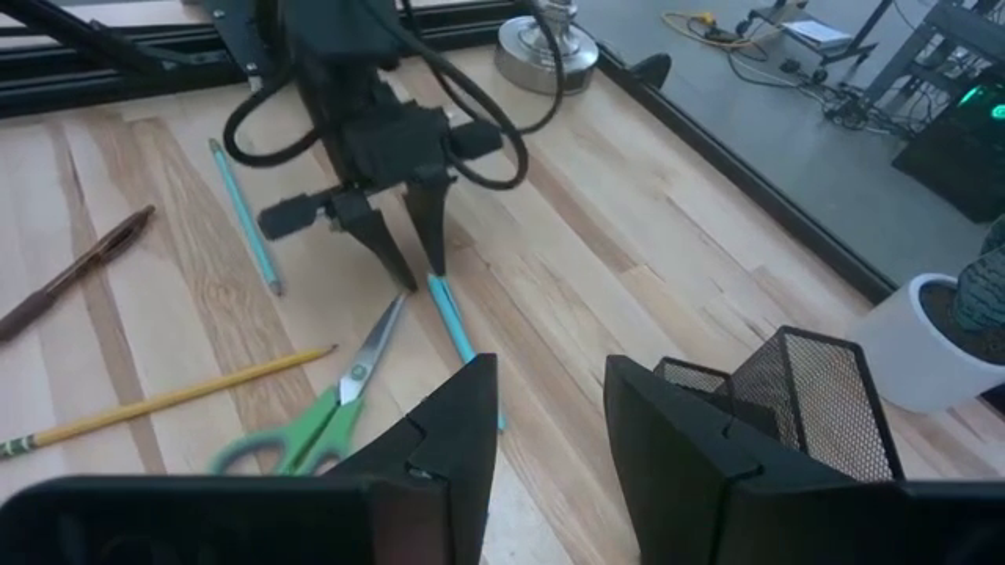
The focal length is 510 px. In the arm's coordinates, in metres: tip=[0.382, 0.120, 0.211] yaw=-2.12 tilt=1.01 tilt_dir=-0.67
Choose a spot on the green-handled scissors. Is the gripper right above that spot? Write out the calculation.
Green-handled scissors: pixel (311, 440)
Going straight down, the gripper lands at: (443, 554)
Offset right in the image ≈ -0.085 m
Offset up in the image ≈ 0.059 m
Image right, in the arm's axes = (cos(yaw), sin(yaw)) = (cos(-2.12), sin(-2.12)) = (-0.522, -0.853)
Image up, in the arm's axes = (-sin(yaw), cos(yaw)) = (0.853, -0.522)
Move = offset right * image right + offset up * image up = -0.085 * (-0.522, -0.853) + 0.059 * (0.853, -0.522) = (0.095, 0.042) m
New position = tip + move = (0.382, 0.120) + (0.095, 0.042) = (0.477, 0.162) m
Length of the move = sqrt(0.095^2 + 0.042^2) = 0.104 m
Lined up (within 0.02 m)? 0.104 >= 0.02, so no
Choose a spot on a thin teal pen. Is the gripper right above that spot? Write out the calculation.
Thin teal pen: pixel (263, 259)
Going straight down, the gripper lands at: (443, 554)
Offset right in the image ≈ -0.152 m
Offset up in the image ≈ 0.195 m
Image right, in the arm's axes = (cos(yaw), sin(yaw)) = (cos(-2.12), sin(-2.12)) = (-0.522, -0.853)
Image up, in the arm's axes = (-sin(yaw), cos(yaw)) = (0.853, -0.522)
Move = offset right * image right + offset up * image up = -0.152 * (-0.522, -0.853) + 0.195 * (0.853, -0.522) = (0.246, 0.028) m
New position = tip + move = (0.382, 0.120) + (0.246, 0.028) = (0.628, 0.148) m
Length of the move = sqrt(0.246^2 + 0.028^2) = 0.248 m
Lined up (within 0.02 m)? 0.248 >= 0.02, so no
